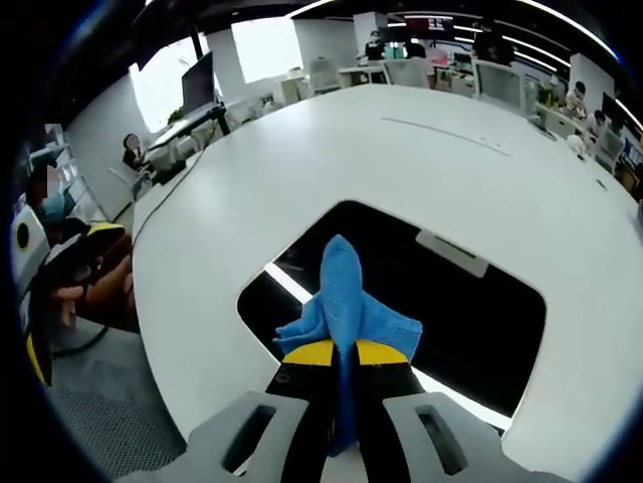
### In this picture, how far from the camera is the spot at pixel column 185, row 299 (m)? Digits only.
0.176

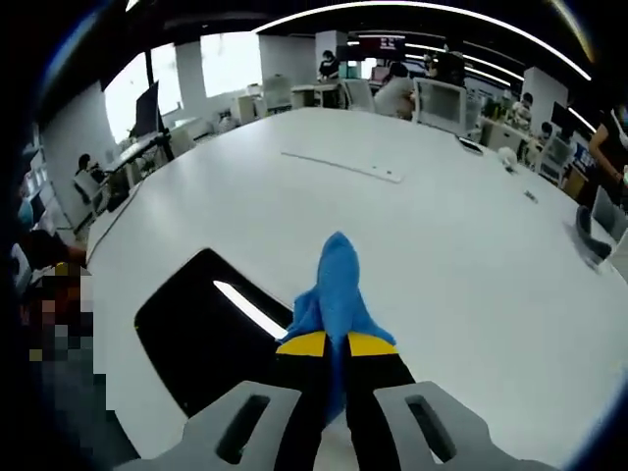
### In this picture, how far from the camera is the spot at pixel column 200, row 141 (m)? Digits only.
3.481

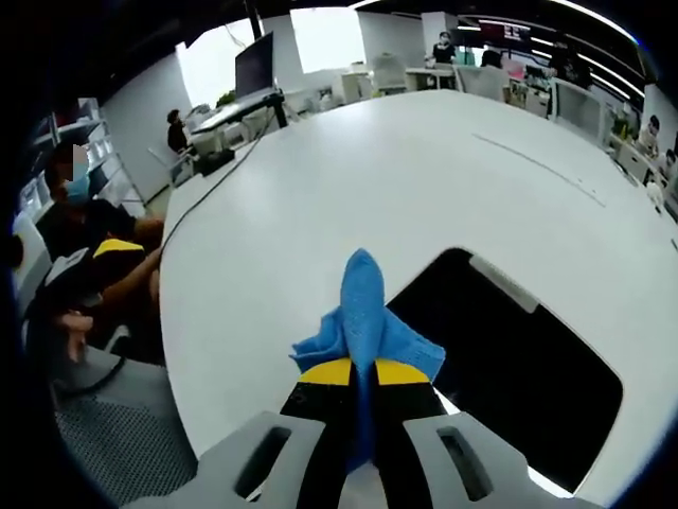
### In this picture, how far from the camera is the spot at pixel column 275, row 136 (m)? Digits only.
0.503

